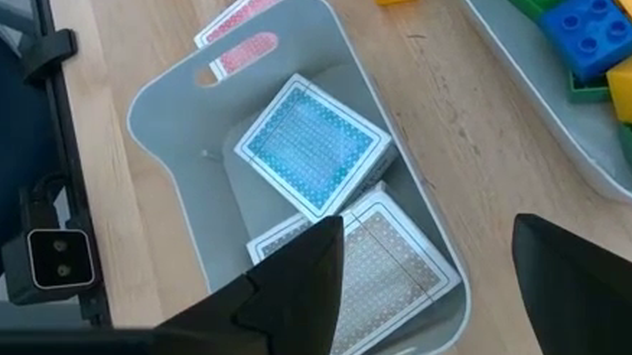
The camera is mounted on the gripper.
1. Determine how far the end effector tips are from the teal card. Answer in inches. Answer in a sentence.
The teal card is located 7.1 inches from the end effector's fingertips.
